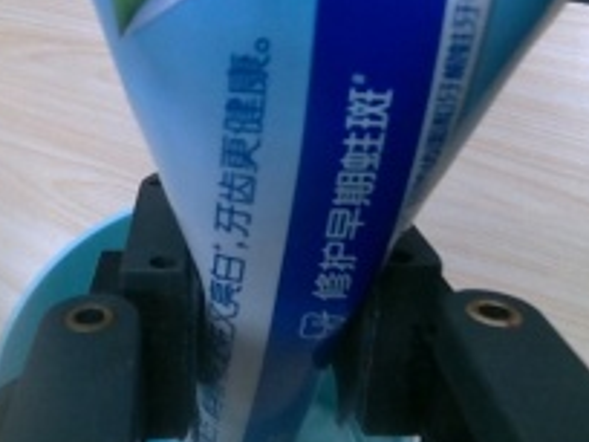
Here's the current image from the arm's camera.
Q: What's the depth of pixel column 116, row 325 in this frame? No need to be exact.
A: Depth: 7 centimeters.
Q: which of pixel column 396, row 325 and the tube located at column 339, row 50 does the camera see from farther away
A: Probably pixel column 396, row 325.
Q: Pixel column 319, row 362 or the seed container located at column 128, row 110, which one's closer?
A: I can't find the seed container in this picture.
